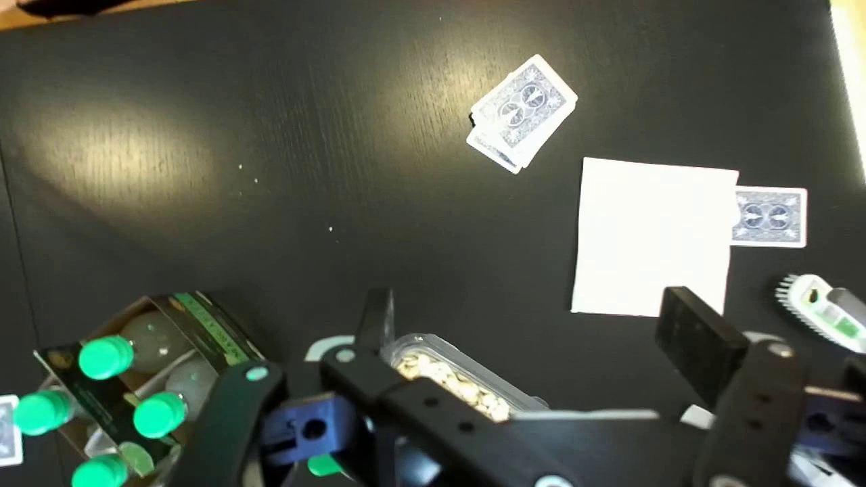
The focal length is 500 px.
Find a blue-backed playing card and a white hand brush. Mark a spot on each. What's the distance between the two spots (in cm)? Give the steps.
Blue-backed playing card: pixel (770, 216), depth: about 52.6 cm
White hand brush: pixel (829, 313), depth: about 50.1 cm
Gap across the image: about 10.7 cm
Depth gap = 52.6 - 50.1 = 2.5 cm
Distance = sqrt(gap across the image^2 + depth gap^2) = sqrt(10.7^2 + 2.5^2) = 11.0 cm
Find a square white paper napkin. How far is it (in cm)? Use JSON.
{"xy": [653, 237], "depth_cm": 51.7}
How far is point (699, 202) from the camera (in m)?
0.520
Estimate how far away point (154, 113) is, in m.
0.495
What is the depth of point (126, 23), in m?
0.495
